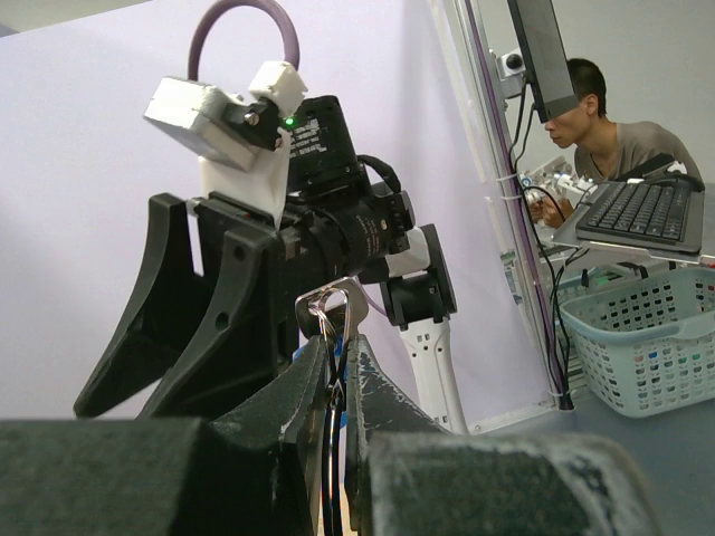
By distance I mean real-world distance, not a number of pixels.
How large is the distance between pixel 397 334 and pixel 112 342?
0.62 meters

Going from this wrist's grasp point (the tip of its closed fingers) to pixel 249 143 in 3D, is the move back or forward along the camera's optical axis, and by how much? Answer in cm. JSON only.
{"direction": "forward", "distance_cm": 5.8}

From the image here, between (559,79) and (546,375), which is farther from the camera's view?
(546,375)

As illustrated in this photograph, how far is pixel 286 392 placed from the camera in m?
0.09

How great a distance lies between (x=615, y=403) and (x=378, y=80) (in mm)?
687

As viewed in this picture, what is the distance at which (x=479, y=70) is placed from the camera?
0.68 metres

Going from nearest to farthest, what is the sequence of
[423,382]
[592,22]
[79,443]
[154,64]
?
1. [79,443]
2. [423,382]
3. [154,64]
4. [592,22]

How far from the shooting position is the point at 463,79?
2.449 feet

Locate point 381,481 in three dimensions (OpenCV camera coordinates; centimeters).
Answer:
(0.1, 1.5, 3.1)

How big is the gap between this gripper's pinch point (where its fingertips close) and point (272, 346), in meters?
0.08

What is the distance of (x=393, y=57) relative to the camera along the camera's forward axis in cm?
75.8

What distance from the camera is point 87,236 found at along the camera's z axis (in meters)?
0.75

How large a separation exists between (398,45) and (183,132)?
670mm

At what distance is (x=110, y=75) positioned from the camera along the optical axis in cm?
71.4

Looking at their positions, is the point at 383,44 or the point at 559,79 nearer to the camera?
the point at 559,79

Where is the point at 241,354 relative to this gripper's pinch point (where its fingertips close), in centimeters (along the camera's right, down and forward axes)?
(-5.3, 1.7, 7.0)

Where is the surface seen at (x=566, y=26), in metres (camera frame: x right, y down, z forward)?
(0.918, -1.106, 1.934)

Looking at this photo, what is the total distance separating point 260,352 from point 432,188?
63.2 cm

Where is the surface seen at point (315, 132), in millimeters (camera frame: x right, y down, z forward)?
(-30, -89, 278)

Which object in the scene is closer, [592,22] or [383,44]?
[383,44]

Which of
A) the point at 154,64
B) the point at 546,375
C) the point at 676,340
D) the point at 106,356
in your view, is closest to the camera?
the point at 106,356

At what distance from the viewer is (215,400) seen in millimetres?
217

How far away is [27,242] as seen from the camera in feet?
2.44

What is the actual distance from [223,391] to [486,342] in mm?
698

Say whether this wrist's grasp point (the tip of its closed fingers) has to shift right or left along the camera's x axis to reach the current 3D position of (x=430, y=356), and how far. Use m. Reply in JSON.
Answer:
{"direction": "right", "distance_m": 0.094}

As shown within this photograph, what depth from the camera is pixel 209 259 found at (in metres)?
0.24

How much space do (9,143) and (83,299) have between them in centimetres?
28.4
